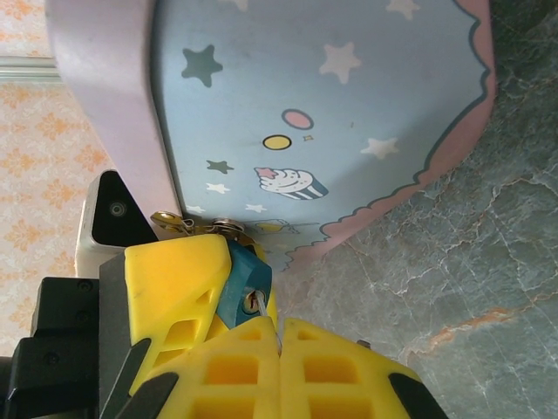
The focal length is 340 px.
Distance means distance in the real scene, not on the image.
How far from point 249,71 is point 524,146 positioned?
0.109 meters

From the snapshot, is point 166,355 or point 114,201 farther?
point 114,201

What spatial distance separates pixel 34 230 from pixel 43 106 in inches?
9.89

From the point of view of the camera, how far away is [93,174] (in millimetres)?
688

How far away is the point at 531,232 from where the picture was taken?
0.121 m

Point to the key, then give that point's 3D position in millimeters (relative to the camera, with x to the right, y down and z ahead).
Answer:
(260,304), at (-8, 33, 115)

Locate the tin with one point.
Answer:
(331, 114)

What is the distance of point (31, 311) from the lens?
60.3cm

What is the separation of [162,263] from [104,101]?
2.42 inches

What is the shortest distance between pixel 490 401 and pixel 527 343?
3.7cm

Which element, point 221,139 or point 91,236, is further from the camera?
point 91,236

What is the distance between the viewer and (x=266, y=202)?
4.02 inches

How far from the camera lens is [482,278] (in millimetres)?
141

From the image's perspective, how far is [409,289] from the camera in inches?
7.21

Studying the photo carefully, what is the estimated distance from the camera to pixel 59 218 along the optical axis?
64.9cm

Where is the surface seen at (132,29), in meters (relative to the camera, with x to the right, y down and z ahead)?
(-0.025, -0.029, 0.055)

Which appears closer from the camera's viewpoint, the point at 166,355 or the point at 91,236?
the point at 166,355

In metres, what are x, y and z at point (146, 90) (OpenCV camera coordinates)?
(-0.025, -0.022, 0.064)

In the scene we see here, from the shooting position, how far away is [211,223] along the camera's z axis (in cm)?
12.1

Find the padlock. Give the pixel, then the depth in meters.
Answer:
(241,283), 0.109 meters
